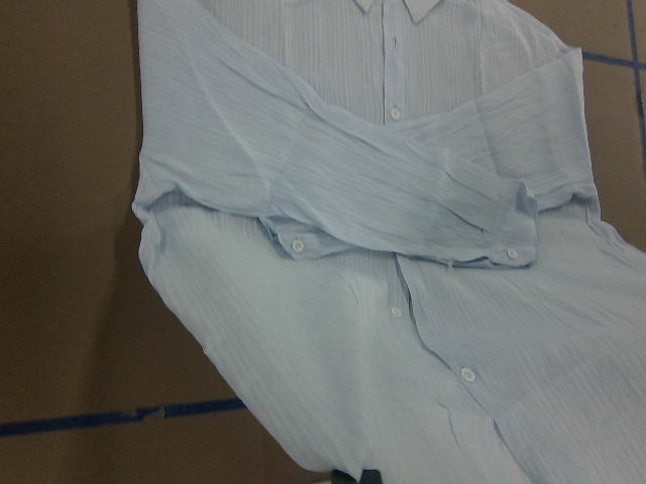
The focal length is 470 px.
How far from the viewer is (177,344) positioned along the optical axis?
1.372 ft

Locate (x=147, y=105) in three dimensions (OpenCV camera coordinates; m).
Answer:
(-0.160, -0.127, 0.428)

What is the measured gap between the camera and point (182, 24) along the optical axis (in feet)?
1.462

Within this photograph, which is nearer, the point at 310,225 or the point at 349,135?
the point at 310,225

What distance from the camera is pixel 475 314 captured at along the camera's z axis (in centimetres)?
46.3

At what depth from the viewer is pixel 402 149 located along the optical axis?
50.0cm

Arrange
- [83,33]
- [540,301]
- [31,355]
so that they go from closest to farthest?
[31,355] → [83,33] → [540,301]

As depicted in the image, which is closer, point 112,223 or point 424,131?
point 112,223

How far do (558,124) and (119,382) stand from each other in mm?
574

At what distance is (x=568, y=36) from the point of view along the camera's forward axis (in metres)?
0.626

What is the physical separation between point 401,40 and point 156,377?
433 millimetres

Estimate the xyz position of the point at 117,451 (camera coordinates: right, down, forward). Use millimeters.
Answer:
(-173, 174, 394)

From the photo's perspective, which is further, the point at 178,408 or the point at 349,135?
the point at 349,135

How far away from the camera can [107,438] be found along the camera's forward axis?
15.45 inches

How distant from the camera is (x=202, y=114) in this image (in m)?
0.438

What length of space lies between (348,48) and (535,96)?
0.837ft

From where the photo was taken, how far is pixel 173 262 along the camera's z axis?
0.366 metres

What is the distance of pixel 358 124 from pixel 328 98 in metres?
0.041

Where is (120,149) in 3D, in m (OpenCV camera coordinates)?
(-0.181, -0.085, 0.420)

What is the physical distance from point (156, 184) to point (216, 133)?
73 mm

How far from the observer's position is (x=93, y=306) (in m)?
0.400

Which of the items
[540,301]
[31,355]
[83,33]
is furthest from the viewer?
[540,301]

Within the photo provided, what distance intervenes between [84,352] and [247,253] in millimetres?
160
